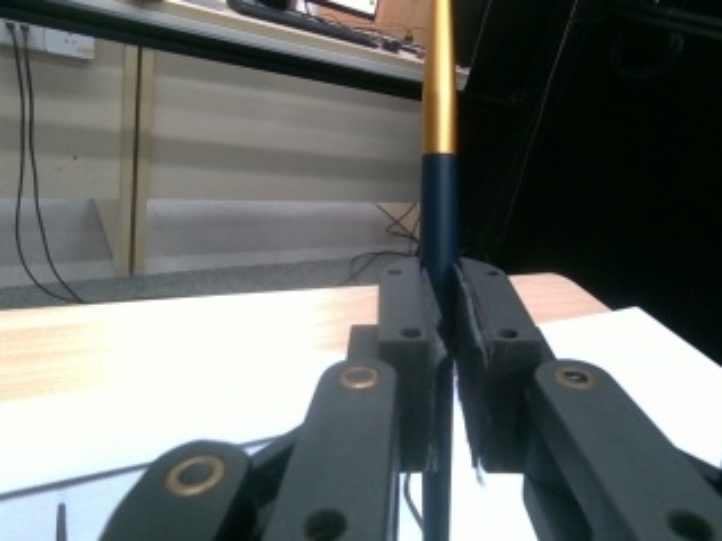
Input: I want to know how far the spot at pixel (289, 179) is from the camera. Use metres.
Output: 1.56
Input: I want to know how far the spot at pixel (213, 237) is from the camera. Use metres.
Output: 1.69
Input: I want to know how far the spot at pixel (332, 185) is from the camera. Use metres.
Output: 1.66
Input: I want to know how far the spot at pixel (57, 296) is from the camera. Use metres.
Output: 1.33
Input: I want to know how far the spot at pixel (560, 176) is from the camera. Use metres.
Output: 1.38
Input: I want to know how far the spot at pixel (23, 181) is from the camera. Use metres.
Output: 1.16
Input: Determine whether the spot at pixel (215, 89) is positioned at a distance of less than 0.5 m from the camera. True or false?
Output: False.
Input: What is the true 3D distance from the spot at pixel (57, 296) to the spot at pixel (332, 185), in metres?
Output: 0.85
